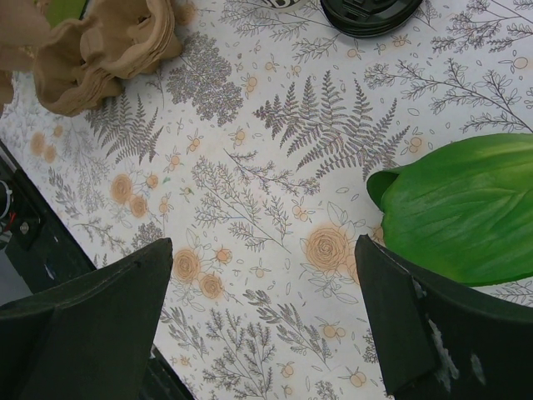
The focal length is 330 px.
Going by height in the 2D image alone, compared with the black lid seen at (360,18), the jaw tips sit lower.
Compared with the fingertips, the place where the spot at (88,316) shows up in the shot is lower.
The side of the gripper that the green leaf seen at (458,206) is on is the right.
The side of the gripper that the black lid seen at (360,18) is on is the right.
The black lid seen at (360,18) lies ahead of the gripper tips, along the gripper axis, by 22.7 cm.
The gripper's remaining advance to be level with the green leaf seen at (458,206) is 5.2 cm.
